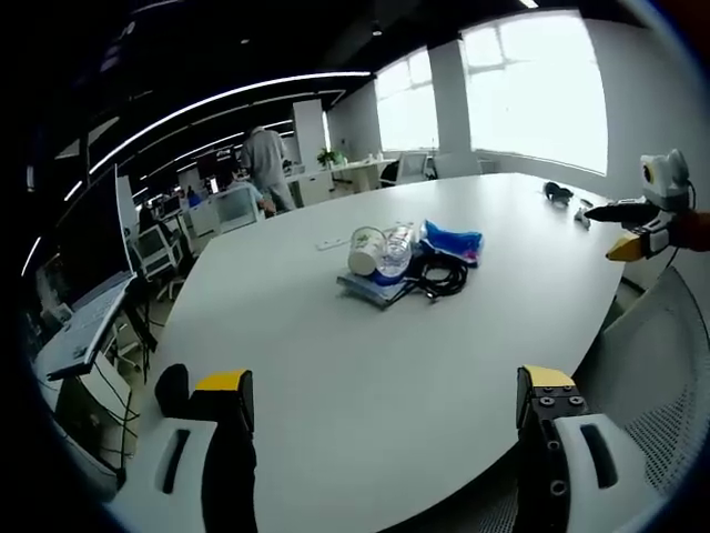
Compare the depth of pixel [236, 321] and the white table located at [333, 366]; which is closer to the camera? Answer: the white table located at [333, 366]
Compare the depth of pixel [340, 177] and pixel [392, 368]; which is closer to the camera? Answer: pixel [392, 368]
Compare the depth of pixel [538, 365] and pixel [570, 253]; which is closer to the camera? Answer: pixel [538, 365]
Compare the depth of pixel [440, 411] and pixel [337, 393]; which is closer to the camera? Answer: pixel [440, 411]
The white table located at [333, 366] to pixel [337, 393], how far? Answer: 41mm
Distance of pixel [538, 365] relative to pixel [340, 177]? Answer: 5435mm
